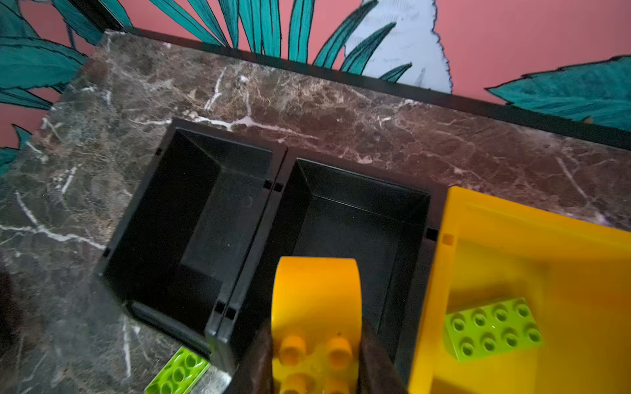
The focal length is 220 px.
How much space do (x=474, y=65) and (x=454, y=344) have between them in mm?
262

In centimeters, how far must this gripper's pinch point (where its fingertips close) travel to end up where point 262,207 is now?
9.5

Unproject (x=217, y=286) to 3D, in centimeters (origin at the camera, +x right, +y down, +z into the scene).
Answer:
(-10.2, 8.2, 23.6)

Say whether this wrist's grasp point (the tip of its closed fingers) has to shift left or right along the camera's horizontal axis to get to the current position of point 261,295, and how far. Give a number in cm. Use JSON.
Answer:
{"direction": "left", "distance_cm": 3.8}

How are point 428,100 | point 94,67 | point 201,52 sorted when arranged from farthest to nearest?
point 94,67, point 201,52, point 428,100

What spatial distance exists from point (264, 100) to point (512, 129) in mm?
286

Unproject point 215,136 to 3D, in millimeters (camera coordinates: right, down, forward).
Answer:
(-85, -55, 194)

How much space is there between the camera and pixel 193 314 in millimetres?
217

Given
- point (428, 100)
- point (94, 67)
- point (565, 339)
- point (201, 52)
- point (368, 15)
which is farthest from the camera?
point (94, 67)

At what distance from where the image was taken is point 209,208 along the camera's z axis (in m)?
0.260

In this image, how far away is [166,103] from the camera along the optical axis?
0.327m

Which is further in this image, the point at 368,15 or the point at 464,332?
the point at 368,15

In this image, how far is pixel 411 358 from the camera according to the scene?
4.98 inches

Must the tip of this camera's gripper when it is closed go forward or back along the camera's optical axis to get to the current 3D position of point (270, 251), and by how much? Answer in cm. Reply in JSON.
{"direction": "forward", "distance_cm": 7.5}

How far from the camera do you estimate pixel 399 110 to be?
0.258m

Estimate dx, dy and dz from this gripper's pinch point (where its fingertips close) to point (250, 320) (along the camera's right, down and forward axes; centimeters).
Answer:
(-4.5, 3.1, 7.0)

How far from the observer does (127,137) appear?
1.057 feet

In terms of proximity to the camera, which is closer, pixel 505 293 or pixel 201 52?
pixel 505 293

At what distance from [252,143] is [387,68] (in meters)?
0.212

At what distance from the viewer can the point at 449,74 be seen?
260 millimetres

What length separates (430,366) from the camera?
4.88 inches

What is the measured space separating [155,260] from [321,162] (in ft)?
0.613

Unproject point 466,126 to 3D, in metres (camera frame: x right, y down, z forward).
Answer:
(0.166, -0.079, 0.239)

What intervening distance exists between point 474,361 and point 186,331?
0.241 meters

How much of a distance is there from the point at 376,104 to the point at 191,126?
0.665ft

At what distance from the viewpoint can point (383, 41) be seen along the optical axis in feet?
0.845

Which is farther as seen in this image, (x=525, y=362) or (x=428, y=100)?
(x=428, y=100)
